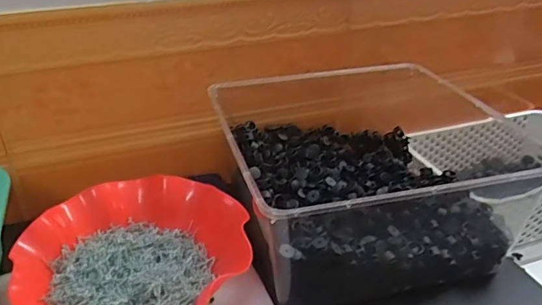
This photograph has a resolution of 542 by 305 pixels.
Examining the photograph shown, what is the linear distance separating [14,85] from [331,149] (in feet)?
1.381

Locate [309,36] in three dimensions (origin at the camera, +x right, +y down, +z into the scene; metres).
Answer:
(0.051, -0.157, 0.671)

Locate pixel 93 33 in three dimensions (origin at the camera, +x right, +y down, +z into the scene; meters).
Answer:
(-0.215, -0.143, 0.591)

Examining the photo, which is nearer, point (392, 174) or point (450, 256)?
point (450, 256)

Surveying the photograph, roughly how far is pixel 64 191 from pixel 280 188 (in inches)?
11.69

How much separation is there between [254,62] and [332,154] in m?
0.172

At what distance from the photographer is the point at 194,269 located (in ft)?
1.616

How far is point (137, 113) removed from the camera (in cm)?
64.9

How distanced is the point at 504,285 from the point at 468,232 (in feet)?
0.235

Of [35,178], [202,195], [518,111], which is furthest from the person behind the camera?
[518,111]

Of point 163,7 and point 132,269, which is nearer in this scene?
point 132,269

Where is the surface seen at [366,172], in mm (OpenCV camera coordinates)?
(135, 29, 694)

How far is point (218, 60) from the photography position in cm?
64.2

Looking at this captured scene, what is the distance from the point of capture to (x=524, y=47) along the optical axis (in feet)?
4.282

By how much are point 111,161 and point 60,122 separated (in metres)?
0.085

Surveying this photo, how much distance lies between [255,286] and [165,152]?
0.256 meters

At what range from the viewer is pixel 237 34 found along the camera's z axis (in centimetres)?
62.7

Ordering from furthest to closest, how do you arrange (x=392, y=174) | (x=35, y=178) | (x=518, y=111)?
1. (x=518, y=111)
2. (x=392, y=174)
3. (x=35, y=178)

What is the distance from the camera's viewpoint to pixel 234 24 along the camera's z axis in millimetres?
618

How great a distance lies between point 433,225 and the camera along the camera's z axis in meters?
0.546

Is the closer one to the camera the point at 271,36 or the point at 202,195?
the point at 202,195

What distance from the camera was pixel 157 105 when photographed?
652 mm

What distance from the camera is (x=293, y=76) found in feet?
2.241
